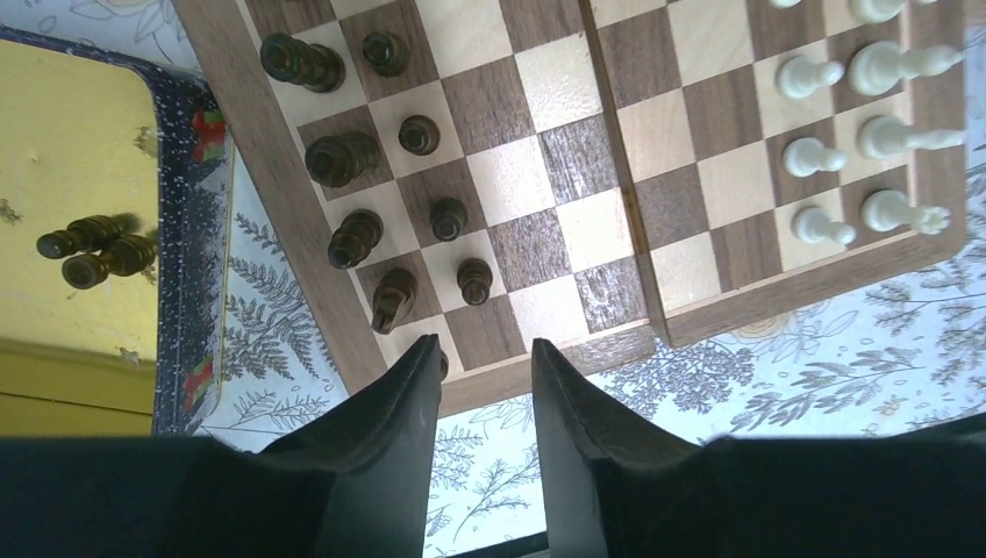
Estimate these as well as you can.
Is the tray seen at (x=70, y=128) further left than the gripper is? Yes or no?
yes
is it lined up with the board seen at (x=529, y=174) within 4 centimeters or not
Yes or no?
yes
